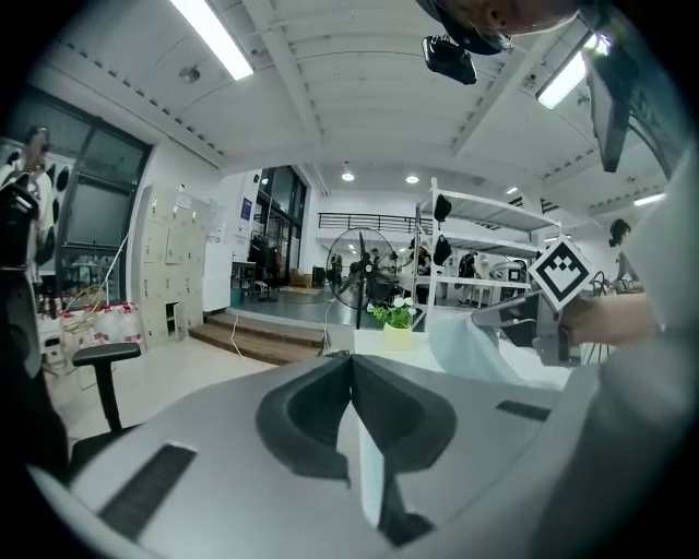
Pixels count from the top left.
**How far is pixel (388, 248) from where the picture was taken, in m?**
Looks like 1.603 m.

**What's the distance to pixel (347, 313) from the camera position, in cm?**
I'd say 284.7 cm.

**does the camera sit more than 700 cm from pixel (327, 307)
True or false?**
false

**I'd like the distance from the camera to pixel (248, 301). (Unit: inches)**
Roughly 111.9 in from the viewpoint.

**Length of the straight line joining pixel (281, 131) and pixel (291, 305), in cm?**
Best guess: 288.8 cm.

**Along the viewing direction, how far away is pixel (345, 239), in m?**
Roughly 1.485 m from the viewpoint.

